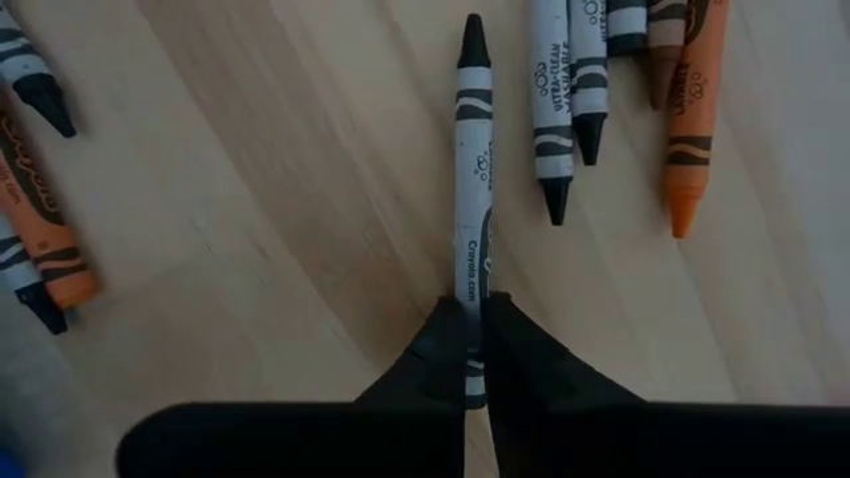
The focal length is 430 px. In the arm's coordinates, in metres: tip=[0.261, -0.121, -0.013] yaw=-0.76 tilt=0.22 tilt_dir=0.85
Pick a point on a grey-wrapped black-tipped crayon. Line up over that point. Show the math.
Grey-wrapped black-tipped crayon: at (473, 173)
Where the gripper would land: (470, 314)
Offset right in the picture ~ -0.001 m
Offset up in the picture ~ 0.035 m
Picture right, in the arm's axes = (cos(yaw), sin(yaw)) = (cos(-0.76), sin(-0.76)) = (0.725, -0.689)
Picture up, in the arm's axes = (-sin(yaw), cos(yaw)) = (0.689, 0.725)
Move = offset right * picture right + offset up * picture up = -0.001 * (0.725, -0.689) + 0.035 * (0.689, 0.725) = (0.023, 0.026) m
Goal = tip + move = (0.261, -0.121) + (0.023, 0.026) = (0.284, -0.095) m
Distance to move = sqrt(0.023**2 + 0.026**2) = 0.035 m
Lined up to begin with (within 0.02 m)? 0.035 >= 0.02, so no
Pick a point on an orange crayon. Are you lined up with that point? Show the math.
Orange crayon: at (691, 120)
Where the gripper would land: (470, 314)
Offset right in the picture ~ 0.046 m
Offset up in the picture ~ 0.046 m
Picture right, in the arm's axes = (cos(yaw), sin(yaw)) = (cos(-0.76), sin(-0.76)) = (0.725, -0.689)
Picture up, in the arm's axes = (-sin(yaw), cos(yaw)) = (0.689, 0.725)
Move = offset right * picture right + offset up * picture up = 0.046 * (0.725, -0.689) + 0.046 * (0.689, 0.725) = (0.065, 0.002) m
Goal = tip + move = (0.261, -0.121) + (0.065, 0.002) = (0.326, -0.119) m
Distance to move = sqrt(0.065**2 + 0.002**2) = 0.065 m
Lined up (within 0.02 m)? 0.065 >= 0.02, so no
